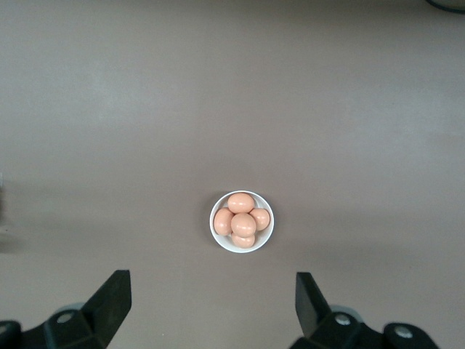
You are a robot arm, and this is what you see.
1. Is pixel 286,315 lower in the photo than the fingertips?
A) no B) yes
B)
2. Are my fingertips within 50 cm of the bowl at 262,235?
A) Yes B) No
A)
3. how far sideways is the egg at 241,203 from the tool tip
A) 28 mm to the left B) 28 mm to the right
B)
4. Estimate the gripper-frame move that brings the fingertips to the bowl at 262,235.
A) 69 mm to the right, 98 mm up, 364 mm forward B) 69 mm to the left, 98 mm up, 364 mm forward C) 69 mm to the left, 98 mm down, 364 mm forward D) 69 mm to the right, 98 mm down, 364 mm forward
D)
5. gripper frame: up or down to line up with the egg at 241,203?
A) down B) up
A)
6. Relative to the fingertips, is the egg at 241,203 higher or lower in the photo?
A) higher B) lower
A)
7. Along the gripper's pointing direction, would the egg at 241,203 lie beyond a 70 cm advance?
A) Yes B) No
B)
